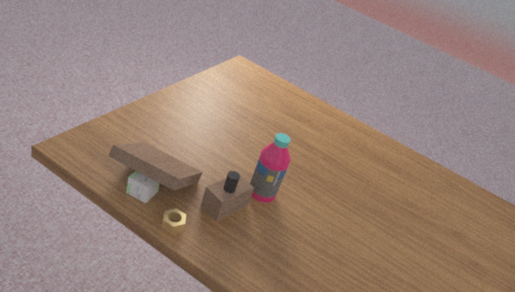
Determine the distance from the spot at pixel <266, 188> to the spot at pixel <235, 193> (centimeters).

8.0

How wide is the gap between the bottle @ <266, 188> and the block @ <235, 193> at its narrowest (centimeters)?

2.7

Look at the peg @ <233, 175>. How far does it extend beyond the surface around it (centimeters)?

3.5

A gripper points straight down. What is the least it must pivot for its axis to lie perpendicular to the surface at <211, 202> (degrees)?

90

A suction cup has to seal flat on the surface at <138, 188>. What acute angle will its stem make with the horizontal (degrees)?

0

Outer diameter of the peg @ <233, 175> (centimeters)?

2.4

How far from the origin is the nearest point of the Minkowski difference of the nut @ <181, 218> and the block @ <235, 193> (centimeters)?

5.3

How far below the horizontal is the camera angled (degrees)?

35

